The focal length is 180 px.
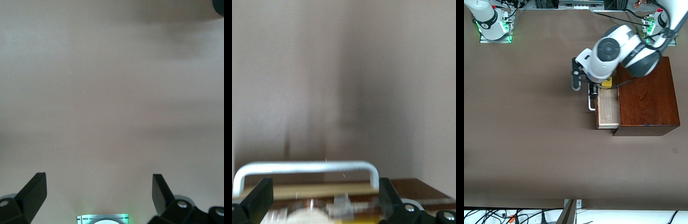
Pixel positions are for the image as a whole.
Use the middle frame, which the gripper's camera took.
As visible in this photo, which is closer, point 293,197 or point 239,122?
point 293,197

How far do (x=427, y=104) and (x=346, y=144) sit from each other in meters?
0.200

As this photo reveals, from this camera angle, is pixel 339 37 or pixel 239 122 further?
pixel 339 37

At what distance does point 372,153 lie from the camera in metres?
0.379

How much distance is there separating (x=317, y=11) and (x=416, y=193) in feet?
1.199

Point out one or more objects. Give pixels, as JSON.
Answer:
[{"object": "handle", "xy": [303, 168]}]

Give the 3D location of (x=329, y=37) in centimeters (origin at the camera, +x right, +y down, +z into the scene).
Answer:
(-3.0, -14.9, 36.1)

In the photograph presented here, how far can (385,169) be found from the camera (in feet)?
1.260

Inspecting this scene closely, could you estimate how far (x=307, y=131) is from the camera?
353 millimetres

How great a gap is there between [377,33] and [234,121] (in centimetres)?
33.1

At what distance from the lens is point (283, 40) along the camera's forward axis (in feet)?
1.128

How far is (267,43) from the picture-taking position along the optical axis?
338mm

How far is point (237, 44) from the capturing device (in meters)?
0.327

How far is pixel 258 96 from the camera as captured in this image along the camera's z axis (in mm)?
335

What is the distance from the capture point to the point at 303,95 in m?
0.352

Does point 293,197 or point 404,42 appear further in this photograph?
point 404,42

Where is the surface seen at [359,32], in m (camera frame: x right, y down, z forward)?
(0.033, -0.163, 0.373)

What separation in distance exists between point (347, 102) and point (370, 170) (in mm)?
160
